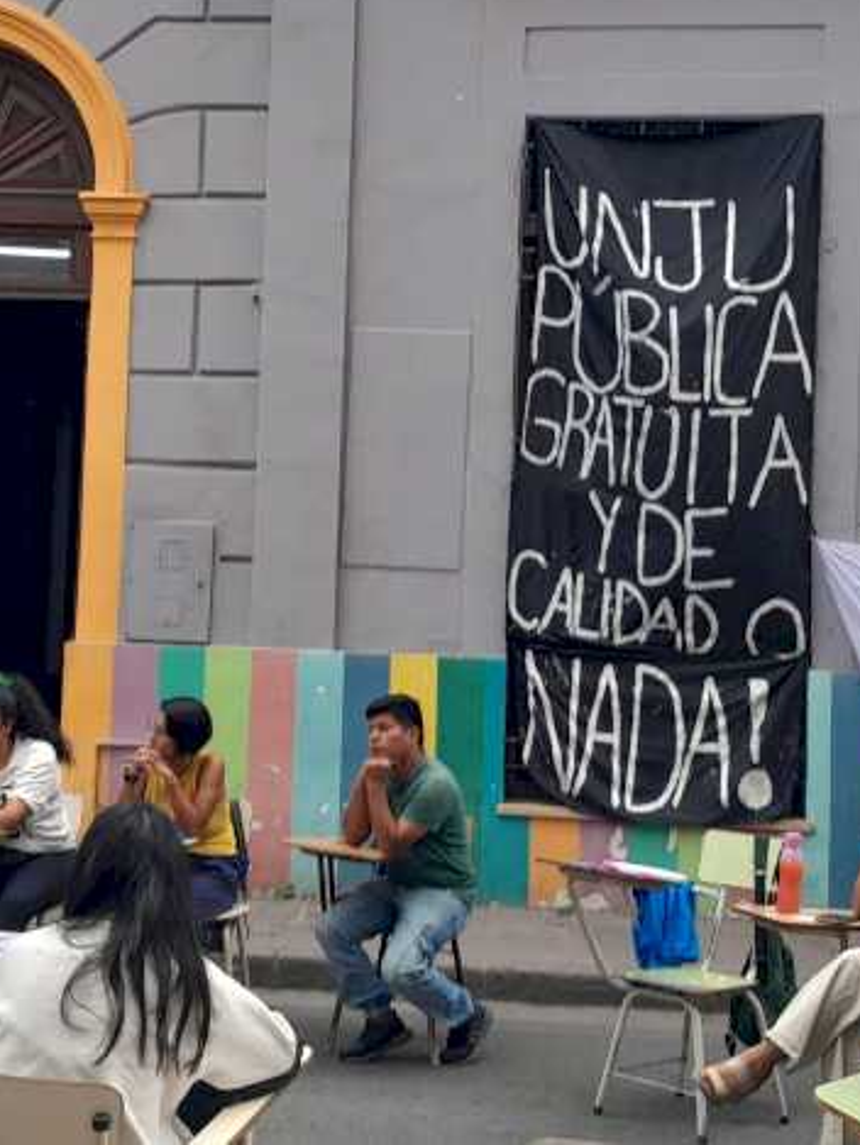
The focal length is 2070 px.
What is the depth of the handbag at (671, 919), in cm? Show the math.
Edge pixels: (666, 882), (666, 968)
Physical size ≈ 31.5 cm
Size in pixels = 968 − 882 = 86 px
Distance = focal length × physical size ÷ size in pixels = 2070 × 31.5 ÷ 86 = 758.2 cm
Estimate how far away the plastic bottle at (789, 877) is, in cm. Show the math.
Edge pixels: (793, 831), (787, 913)
Physical size ≈ 29.8 cm
Size in pixels = √((793 − 787)² + (913 − 831)²) = 82 px
Distance = focal length × physical size ÷ size in pixels = 2070 × 29.8 ÷ 82 = 752.3 cm
